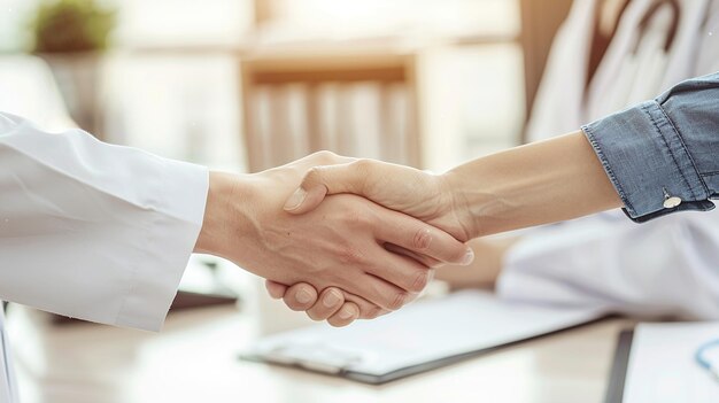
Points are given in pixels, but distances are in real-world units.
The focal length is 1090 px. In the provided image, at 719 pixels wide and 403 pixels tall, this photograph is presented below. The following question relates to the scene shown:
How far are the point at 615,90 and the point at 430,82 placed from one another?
5.24 feet

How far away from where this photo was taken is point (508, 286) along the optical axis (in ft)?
4.22

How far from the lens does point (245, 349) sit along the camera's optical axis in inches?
46.3

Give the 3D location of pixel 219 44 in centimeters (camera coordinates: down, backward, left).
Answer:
(-56, -388, 50)

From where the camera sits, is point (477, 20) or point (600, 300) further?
point (477, 20)

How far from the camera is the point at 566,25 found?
5.37 ft

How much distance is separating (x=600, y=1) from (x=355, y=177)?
1.51 ft

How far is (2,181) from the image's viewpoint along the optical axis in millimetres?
938

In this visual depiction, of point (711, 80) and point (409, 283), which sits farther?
point (409, 283)

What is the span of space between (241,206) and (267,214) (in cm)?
4

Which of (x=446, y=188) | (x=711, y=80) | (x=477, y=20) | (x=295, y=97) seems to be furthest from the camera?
(x=477, y=20)

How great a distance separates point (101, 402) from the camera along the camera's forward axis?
1.04 m

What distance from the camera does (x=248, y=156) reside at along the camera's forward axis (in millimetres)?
2965

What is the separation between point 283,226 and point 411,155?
1.77 meters

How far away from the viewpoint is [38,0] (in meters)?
3.26

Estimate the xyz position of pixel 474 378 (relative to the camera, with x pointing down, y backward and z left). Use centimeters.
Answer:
(16, -102, -11)

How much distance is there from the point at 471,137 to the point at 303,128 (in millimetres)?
1035

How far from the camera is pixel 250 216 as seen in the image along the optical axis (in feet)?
3.70

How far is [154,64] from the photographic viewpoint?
4.05 meters

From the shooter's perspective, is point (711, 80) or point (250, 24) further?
point (250, 24)

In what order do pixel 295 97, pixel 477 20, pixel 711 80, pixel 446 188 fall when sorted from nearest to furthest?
pixel 711 80 → pixel 446 188 → pixel 295 97 → pixel 477 20

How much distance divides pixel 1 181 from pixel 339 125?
1990 millimetres

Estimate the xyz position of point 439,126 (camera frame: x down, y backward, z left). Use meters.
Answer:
(-0.21, -3.05, -0.22)
